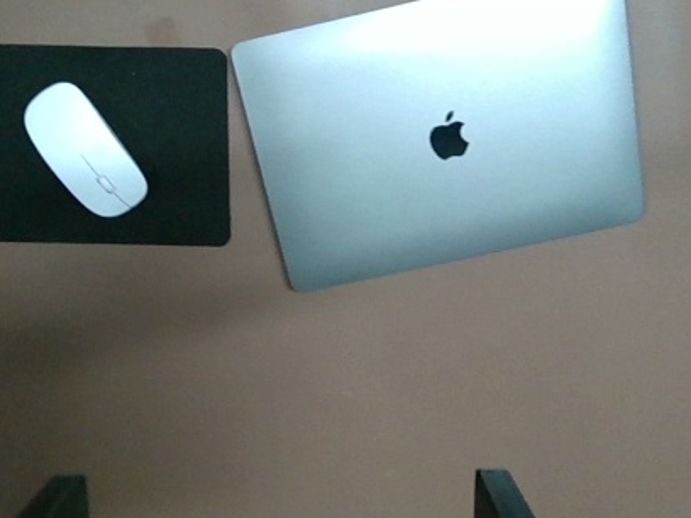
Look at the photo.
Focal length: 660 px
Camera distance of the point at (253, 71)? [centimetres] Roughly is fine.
The point at (253, 71) is at a depth of 50 centimetres.
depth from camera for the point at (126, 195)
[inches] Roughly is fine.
The camera is separated from the point at (126, 195) by 21 inches.
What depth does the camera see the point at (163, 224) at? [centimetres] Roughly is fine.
The distance between the lens and the point at (163, 224) is 55 centimetres.
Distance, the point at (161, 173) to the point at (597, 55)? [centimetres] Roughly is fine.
A straight line from the point at (161, 173) to the point at (597, 55) would be 36 centimetres long.
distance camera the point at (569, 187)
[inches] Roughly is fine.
Seen from the camera, the point at (569, 187) lies at a depth of 21 inches.
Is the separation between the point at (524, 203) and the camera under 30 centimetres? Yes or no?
no
